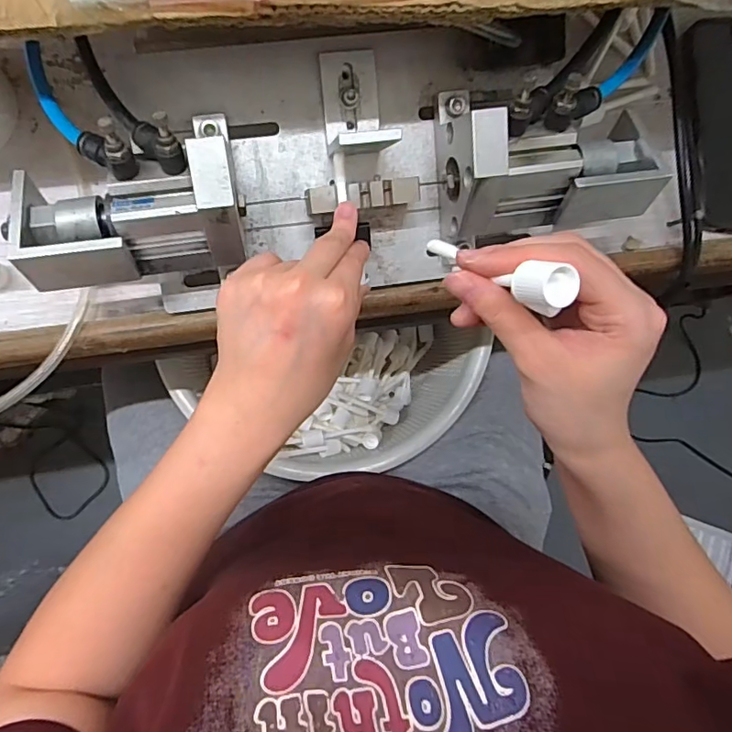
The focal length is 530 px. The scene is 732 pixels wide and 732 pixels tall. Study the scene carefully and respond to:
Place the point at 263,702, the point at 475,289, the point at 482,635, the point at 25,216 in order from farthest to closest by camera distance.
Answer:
the point at 25,216 → the point at 475,289 → the point at 482,635 → the point at 263,702

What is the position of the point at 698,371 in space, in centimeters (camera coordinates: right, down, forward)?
(76.5, 1.2, 127.8)

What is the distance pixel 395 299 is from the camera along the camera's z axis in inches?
15.31

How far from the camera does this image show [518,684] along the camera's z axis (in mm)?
210

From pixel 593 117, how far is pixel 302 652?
0.41 m

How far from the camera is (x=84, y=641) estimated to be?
10.65 inches

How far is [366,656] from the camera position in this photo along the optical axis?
0.23 m

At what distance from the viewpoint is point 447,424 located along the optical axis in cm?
57.7

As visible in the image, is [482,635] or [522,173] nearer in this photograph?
[482,635]

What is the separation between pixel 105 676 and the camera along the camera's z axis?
0.896ft

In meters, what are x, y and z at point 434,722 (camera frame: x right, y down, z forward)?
(0.026, 0.138, 0.209)

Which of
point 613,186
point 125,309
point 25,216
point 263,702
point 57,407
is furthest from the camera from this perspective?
point 57,407

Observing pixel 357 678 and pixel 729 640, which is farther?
pixel 729 640

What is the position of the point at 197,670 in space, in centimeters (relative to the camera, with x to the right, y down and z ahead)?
(-6.8, 12.3, 21.1)

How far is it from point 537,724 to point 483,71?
0.36m

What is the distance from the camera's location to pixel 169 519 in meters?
0.27

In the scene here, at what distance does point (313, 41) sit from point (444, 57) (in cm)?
8.5

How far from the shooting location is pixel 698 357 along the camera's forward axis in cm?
127.5

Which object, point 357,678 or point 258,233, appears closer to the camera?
point 357,678

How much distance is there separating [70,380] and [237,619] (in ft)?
2.98

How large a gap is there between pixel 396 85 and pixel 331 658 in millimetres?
331

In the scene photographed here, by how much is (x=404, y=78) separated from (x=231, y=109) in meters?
0.11

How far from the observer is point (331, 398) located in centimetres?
59.2
